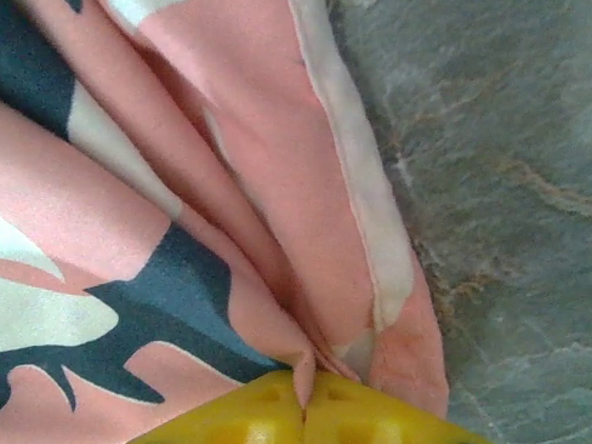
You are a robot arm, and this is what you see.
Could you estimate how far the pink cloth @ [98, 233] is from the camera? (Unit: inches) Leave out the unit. 3.0
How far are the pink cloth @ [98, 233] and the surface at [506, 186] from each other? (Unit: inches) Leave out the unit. 2.5
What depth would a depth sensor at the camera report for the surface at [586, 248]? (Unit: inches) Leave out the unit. 2.8
